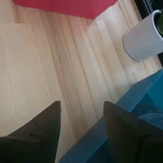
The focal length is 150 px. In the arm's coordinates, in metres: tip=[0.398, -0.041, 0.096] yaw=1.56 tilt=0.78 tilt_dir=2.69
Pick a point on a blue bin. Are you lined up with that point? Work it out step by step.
Blue bin: pixel (161, 104)
Spot straight below the gripper: (46, 119)
Offset right in the image ~ 0.231 m
Offset up in the image ~ 0.035 m
Image right, in the arm's axes = (cos(yaw), sin(yaw)) = (cos(1.56), sin(1.56)) = (0.011, 1.000)
Image up, in the arm's axes = (-sin(yaw), cos(yaw)) = (-1.000, 0.011)
Move = offset right * image right + offset up * image up = 0.231 * (0.011, 1.000) + 0.035 * (-1.000, 0.011) = (-0.032, 0.231) m
Target = tip + move = (0.398, -0.041) + (-0.032, 0.231) = (0.366, 0.190) m
Length of the move = sqrt((-0.032)**2 + 0.231**2) = 0.233 m
Lined up (within 0.02 m)? 0.233 >= 0.02, so no
